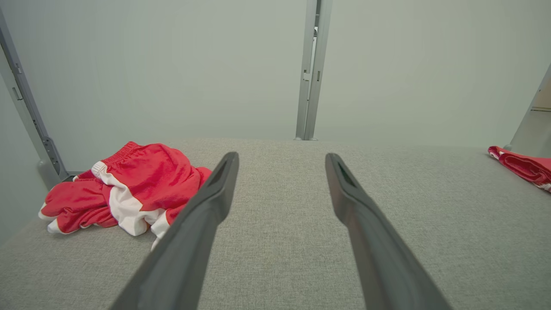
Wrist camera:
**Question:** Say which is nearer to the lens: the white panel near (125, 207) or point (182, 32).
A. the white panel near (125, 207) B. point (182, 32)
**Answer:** A

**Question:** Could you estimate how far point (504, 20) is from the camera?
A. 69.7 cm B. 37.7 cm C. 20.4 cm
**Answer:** A

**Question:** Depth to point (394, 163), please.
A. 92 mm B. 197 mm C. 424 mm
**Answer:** C

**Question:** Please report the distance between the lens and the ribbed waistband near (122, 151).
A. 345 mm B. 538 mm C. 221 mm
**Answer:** A

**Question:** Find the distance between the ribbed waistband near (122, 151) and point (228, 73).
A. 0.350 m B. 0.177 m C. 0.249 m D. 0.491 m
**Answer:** D

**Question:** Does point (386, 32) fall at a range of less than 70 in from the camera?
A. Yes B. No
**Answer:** A

